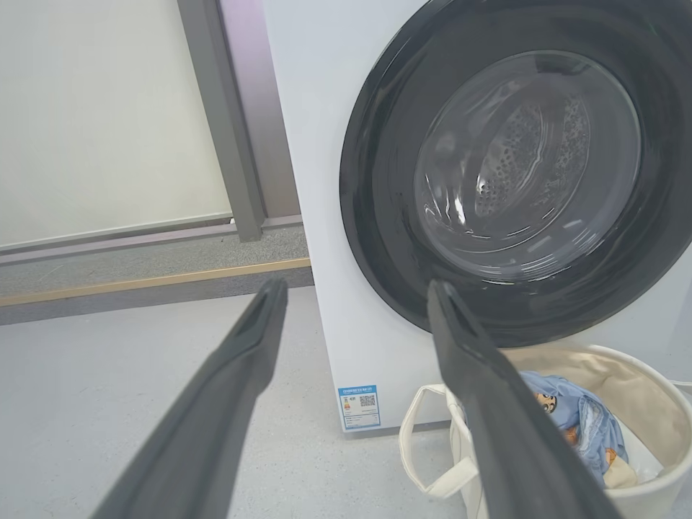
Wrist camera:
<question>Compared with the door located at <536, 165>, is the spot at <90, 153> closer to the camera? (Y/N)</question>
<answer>N</answer>
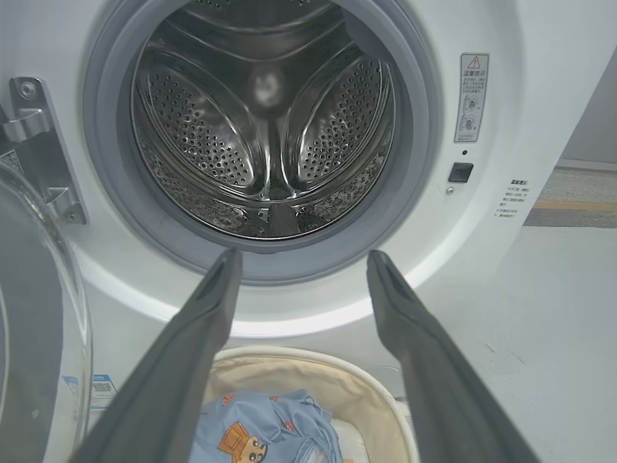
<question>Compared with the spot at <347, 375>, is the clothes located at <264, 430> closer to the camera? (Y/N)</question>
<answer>Y</answer>
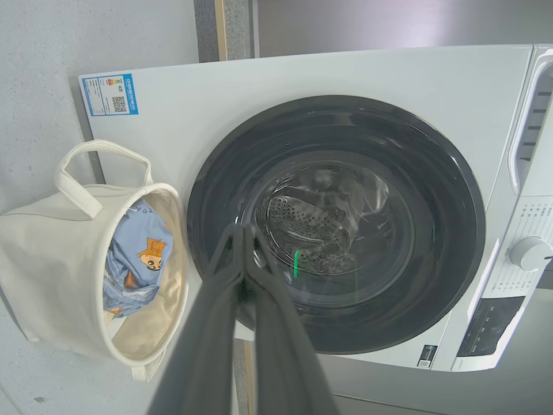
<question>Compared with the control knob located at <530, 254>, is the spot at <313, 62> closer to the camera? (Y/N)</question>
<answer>Y</answer>
